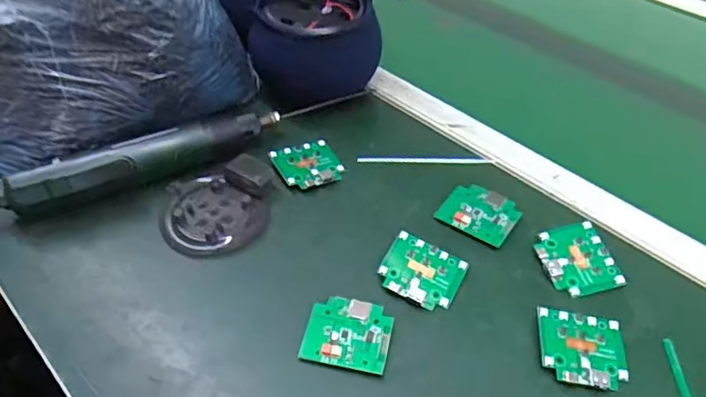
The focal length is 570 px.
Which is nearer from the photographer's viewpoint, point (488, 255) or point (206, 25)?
point (488, 255)

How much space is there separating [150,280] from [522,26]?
0.593 metres

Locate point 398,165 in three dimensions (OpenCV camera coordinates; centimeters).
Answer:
(4.3, -3.1, 54.9)

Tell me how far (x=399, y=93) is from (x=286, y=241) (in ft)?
0.776

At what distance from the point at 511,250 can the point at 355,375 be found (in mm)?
170

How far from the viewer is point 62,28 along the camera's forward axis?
0.484 m

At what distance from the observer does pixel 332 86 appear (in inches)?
23.43

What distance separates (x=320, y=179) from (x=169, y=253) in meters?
0.147

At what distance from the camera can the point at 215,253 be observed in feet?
1.523

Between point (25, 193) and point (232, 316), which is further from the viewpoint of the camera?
point (25, 193)

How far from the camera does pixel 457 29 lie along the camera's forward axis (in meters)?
0.811

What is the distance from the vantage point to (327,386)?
377mm

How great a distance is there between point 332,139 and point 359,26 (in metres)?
0.122

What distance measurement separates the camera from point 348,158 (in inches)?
21.58

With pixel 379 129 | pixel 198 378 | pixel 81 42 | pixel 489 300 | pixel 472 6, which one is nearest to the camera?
pixel 198 378

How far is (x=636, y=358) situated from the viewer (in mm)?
399

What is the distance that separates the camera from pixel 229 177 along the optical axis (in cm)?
50.8

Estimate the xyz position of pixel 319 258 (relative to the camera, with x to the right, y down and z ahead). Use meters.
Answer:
(-0.027, 0.049, 0.463)

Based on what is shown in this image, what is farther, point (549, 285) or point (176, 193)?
point (176, 193)

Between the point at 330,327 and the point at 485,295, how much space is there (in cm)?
12.3

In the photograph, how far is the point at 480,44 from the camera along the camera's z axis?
82.0 cm

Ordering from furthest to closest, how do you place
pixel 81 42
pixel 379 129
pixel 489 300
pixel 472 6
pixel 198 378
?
1. pixel 472 6
2. pixel 379 129
3. pixel 81 42
4. pixel 489 300
5. pixel 198 378

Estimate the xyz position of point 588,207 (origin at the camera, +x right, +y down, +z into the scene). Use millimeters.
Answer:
(209, 8, 511)
